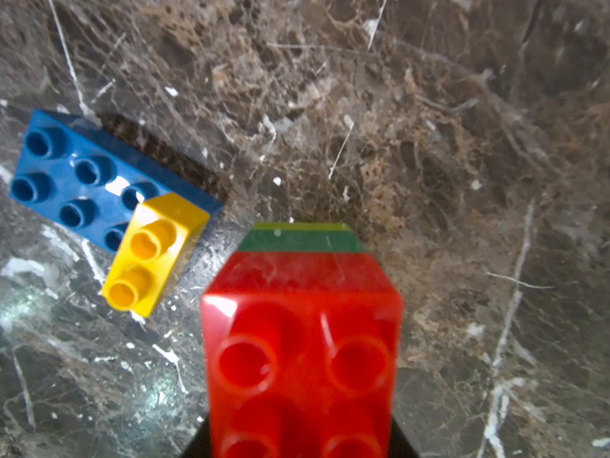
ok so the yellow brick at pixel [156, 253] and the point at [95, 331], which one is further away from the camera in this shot point at [95, 331]
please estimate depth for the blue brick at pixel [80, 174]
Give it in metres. 0.084
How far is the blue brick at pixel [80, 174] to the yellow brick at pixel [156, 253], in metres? 0.044
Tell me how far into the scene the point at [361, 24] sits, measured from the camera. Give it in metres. 0.096
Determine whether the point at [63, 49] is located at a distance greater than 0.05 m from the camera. yes
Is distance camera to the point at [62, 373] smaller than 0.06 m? no
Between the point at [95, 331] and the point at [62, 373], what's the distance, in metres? 0.031
